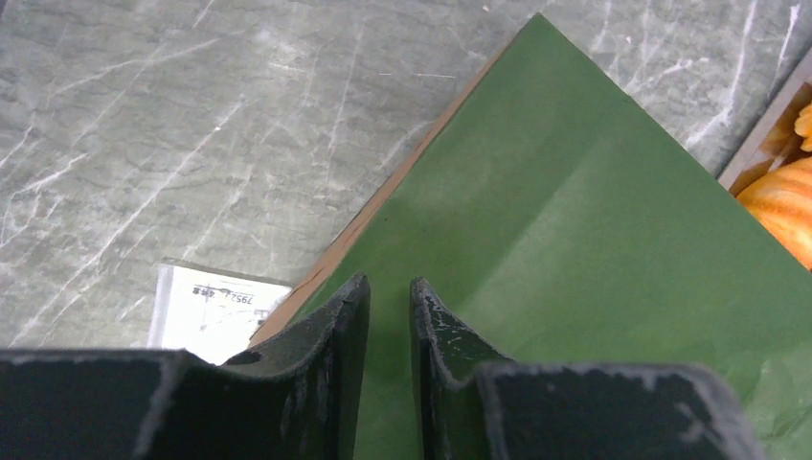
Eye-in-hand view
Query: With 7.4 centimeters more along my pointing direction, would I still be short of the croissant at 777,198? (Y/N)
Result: Y.
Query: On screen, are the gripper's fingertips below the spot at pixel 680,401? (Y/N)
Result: N.
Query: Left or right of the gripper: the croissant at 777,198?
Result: Right.
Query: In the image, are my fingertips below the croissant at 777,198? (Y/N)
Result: Y.
